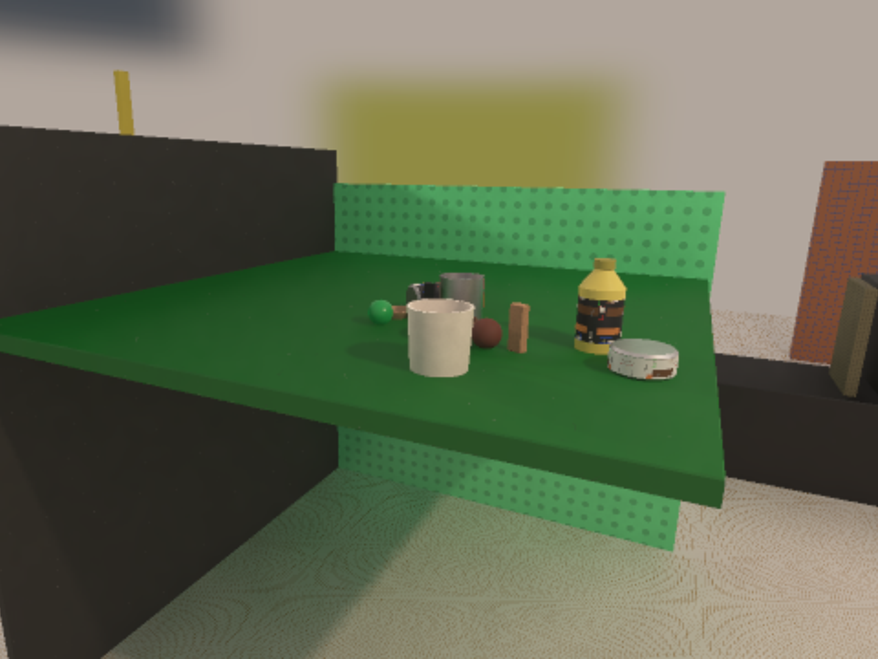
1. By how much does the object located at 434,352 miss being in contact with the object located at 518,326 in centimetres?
7 centimetres
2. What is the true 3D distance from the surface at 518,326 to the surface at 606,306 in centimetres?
13 centimetres
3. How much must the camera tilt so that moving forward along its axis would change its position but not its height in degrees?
15°
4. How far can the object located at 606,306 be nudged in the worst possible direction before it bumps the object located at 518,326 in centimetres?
8 centimetres
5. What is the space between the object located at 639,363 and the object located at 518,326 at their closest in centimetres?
12 centimetres
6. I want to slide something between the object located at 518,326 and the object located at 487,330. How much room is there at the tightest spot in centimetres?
1 centimetre
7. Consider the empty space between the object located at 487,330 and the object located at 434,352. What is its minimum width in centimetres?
3 centimetres
